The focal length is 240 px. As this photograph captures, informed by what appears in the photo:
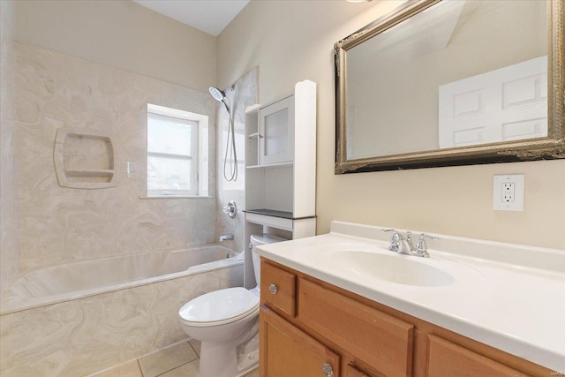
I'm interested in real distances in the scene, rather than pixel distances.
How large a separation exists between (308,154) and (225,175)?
4.27ft

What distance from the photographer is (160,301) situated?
1.62m

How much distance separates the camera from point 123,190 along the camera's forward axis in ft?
6.97

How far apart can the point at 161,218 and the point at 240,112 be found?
130cm

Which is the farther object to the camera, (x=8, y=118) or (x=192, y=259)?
(x=192, y=259)

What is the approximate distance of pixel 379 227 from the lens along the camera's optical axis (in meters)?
1.14

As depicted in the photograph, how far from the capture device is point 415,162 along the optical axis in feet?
3.33

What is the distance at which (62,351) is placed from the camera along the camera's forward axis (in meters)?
1.32

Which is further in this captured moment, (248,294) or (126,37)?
(126,37)

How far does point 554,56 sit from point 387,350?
3.28 feet

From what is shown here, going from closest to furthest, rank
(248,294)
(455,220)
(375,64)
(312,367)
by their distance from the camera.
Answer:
(312,367) → (455,220) → (375,64) → (248,294)

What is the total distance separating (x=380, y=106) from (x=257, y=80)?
3.94 ft

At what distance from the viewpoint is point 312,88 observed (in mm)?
1436

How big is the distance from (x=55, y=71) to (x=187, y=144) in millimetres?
1169

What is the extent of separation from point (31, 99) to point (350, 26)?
7.56 feet

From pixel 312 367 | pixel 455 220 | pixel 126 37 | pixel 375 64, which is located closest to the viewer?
pixel 312 367

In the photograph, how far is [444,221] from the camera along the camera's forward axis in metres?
0.94

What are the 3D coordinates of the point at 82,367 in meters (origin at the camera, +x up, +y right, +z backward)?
(-1.04, -1.17, -1.37)

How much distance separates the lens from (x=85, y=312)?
4.54 feet

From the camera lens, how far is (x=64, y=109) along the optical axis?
188 cm

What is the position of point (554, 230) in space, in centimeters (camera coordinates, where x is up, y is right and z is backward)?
(-13, 84, -73)

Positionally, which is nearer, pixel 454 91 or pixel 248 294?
pixel 454 91

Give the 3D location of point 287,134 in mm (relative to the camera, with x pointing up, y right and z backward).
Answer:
(333, 30, -1458)
